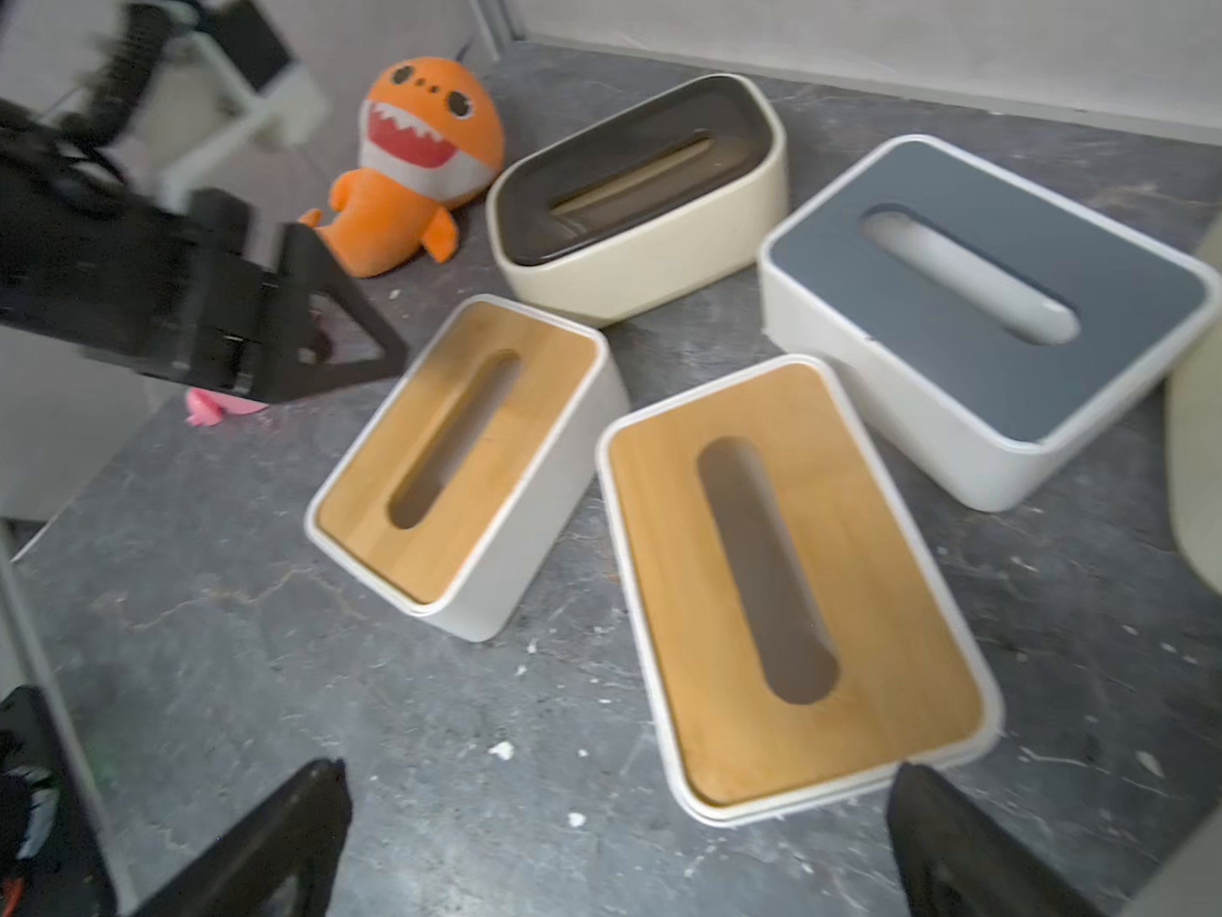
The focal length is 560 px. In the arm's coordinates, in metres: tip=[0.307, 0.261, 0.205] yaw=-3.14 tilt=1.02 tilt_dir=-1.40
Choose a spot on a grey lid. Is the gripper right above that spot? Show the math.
Grey lid: at (982, 357)
Where the gripper would land: (723, 809)
Error right in the image: about 0.133 m
Error up in the image: about 0.170 m
Image right, in the arm's axes = (cos(yaw), sin(yaw)) = (cos(-3.14), sin(-3.14)) = (-1.000, -0.002)
Image up, in the arm's axes = (-sin(yaw), cos(yaw)) = (0.002, -1.000)
Move = error right * image right + error up * image up = 0.133 * (-1.000, -0.002) + 0.170 * (0.002, -1.000) = (-0.133, -0.170) m
New position = tip + move = (0.307, 0.261) + (-0.133, -0.170) = (0.174, 0.091) m
Length of the move = sqrt((-0.133)^2 + (-0.170)^2) = 0.216 m
Lined up (within 0.02 m)? 0.216 >= 0.02, so no
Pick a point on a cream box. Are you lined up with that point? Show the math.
Cream box: at (636, 280)
Where the gripper would land: (723, 809)
Error right in the image: about -0.037 m
Error up in the image: about 0.284 m
Image right, in the arm's axes = (cos(yaw), sin(yaw)) = (cos(-3.14), sin(-3.14)) = (-1.000, -0.002)
Image up, in the arm's axes = (-sin(yaw), cos(yaw)) = (0.002, -1.000)
Move = error right * image right + error up * image up = -0.037 * (-1.000, -0.002) + 0.284 * (0.002, -1.000) = (0.038, -0.284) m
New position = tip + move = (0.307, 0.261) + (0.038, -0.284) = (0.345, -0.023) m
Length of the move = sqrt(0.038^2 + (-0.284)^2) = 0.287 m
Lined up (within 0.02 m)? 0.287 >= 0.02, so no
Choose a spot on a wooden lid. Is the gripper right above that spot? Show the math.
Wooden lid: at (504, 460)
Where the gripper would land: (723, 809)
Error right in the image: about -0.111 m
Error up in the image: about 0.159 m
Image right, in the arm's axes = (cos(yaw), sin(yaw)) = (cos(-3.14), sin(-3.14)) = (-1.000, -0.002)
Image up, in the arm's axes = (-sin(yaw), cos(yaw)) = (0.002, -1.000)
Move = error right * image right + error up * image up = -0.111 * (-1.000, -0.002) + 0.159 * (0.002, -1.000) = (0.111, -0.159) m
New position = tip + move = (0.307, 0.261) + (0.111, -0.159) = (0.418, 0.102) m
Length of the move = sqrt(0.111^2 + (-0.159)^2) = 0.194 m
Lined up (within 0.02 m)? 0.194 >= 0.02, so no
